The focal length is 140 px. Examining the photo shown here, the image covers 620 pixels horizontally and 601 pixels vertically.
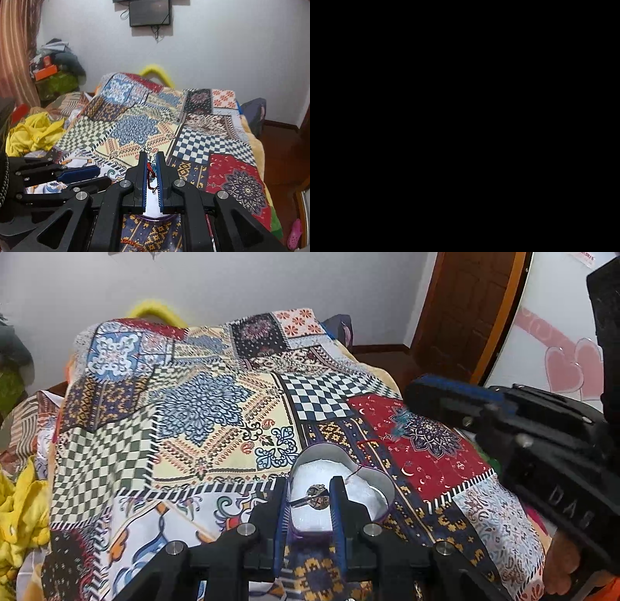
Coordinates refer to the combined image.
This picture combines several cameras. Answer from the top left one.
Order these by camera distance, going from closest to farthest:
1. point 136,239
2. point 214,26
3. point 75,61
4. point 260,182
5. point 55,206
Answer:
point 55,206, point 136,239, point 260,182, point 214,26, point 75,61

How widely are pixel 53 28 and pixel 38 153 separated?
1.894 meters

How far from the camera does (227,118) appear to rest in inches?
22.00

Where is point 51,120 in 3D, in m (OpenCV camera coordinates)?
(-0.713, -0.033, 0.780)

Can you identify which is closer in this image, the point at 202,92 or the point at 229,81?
the point at 202,92

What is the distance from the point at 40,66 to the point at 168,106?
1.581 m

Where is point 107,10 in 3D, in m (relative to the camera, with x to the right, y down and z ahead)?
(-0.485, -1.224, 1.042)

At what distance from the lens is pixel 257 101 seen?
3.551 feet

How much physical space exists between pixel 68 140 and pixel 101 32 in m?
1.369

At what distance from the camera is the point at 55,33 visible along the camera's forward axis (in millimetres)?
1243

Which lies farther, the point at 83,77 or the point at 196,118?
the point at 83,77

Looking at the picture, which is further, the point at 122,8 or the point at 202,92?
the point at 122,8

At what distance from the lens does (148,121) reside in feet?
1.288

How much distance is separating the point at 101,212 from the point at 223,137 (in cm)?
40.1

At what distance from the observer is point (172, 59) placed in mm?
1249

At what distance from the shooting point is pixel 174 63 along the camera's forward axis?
4.188 feet

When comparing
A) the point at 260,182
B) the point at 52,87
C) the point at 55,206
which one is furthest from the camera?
the point at 52,87

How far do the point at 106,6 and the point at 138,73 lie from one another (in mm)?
870

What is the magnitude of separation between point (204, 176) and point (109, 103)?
1.617 ft

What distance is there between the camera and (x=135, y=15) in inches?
39.02

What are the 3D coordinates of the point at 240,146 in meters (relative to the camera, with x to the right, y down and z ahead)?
(0.257, 0.064, 0.362)

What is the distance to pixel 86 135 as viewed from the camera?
15.99 inches

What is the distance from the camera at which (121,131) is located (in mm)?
372
